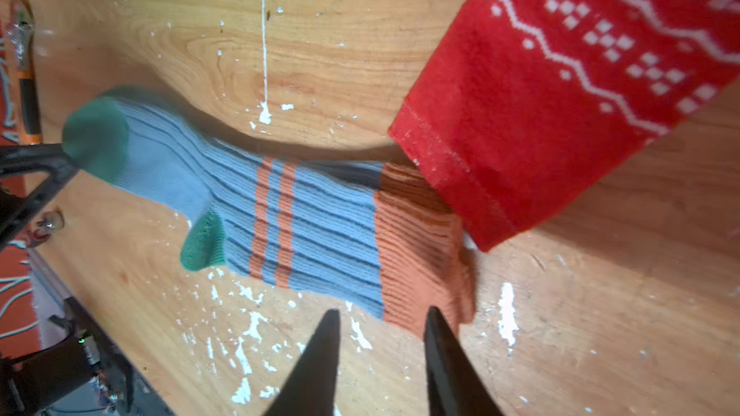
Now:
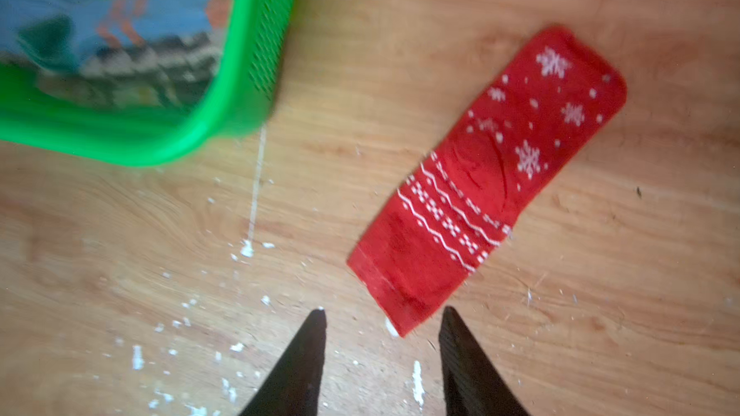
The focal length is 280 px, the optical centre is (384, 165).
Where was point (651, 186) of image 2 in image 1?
out of view
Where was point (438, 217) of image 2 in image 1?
[576, 22]
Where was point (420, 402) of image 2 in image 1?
[509, 340]
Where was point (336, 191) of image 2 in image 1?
[372, 8]
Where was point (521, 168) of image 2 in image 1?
out of view
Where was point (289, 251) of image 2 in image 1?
[312, 116]
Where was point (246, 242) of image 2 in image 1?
[262, 105]
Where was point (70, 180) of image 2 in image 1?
[107, 50]
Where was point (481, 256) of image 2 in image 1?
[686, 100]
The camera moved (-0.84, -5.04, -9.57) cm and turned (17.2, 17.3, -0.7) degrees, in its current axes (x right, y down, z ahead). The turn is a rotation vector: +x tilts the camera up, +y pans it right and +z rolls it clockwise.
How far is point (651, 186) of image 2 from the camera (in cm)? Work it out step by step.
Match in image 1: out of view, so can't triangulate
Estimated depth ≈ 20.2 cm
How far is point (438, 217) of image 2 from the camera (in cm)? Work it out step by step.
Match in image 1: (576, 22)
Lens distortion: small, but non-square pixels can throw off triangulation
Estimated depth ≈ 21.7 cm
